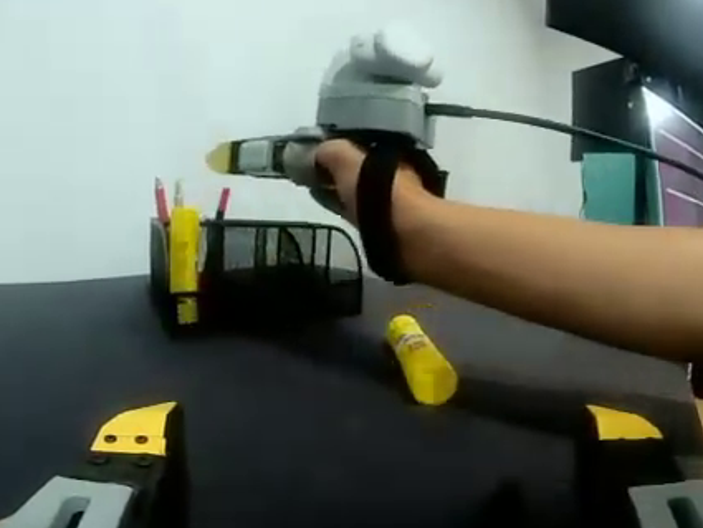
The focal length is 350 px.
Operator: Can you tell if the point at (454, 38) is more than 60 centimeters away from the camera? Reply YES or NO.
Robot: YES
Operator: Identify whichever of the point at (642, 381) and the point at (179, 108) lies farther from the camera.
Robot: the point at (179, 108)
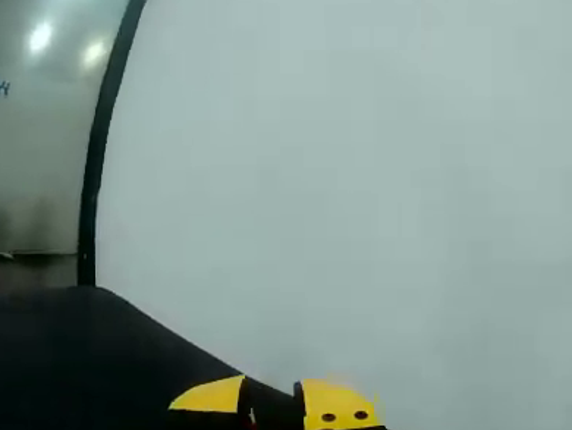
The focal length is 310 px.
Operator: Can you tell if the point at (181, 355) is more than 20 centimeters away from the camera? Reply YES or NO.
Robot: YES
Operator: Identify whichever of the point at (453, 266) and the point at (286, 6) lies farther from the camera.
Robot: the point at (286, 6)
